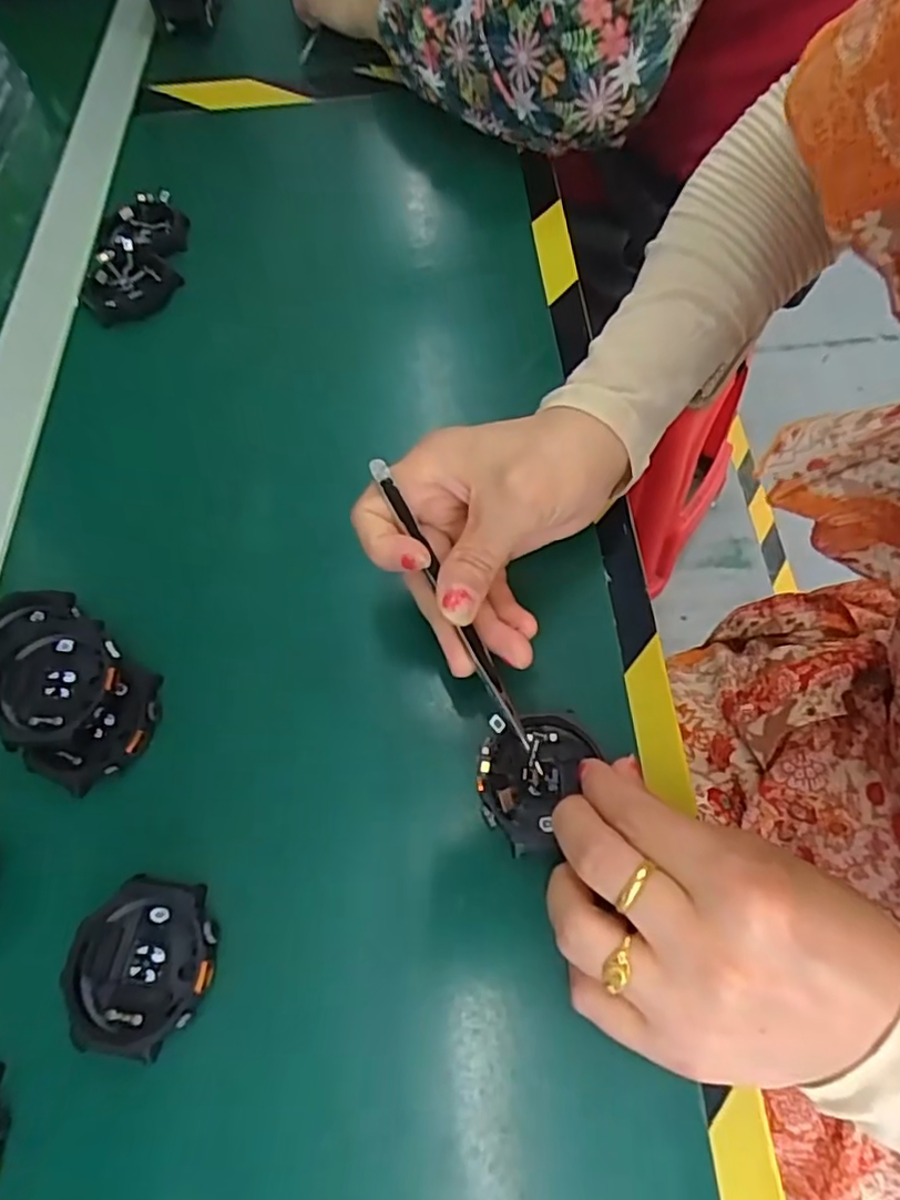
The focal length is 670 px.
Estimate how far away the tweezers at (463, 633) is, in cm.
25.8
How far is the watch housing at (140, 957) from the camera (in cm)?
23.5
